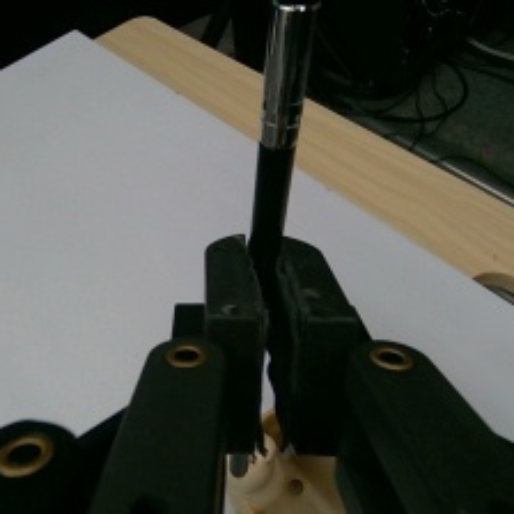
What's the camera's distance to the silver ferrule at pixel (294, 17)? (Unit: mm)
71 millimetres

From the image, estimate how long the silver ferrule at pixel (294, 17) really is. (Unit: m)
0.022 metres

